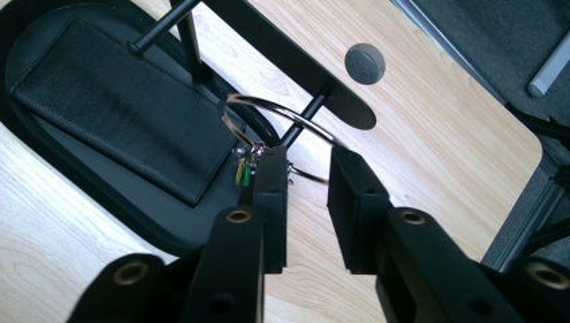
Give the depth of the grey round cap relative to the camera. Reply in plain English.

It's 33.7 centimetres away.

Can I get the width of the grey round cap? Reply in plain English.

5.0 centimetres wide.

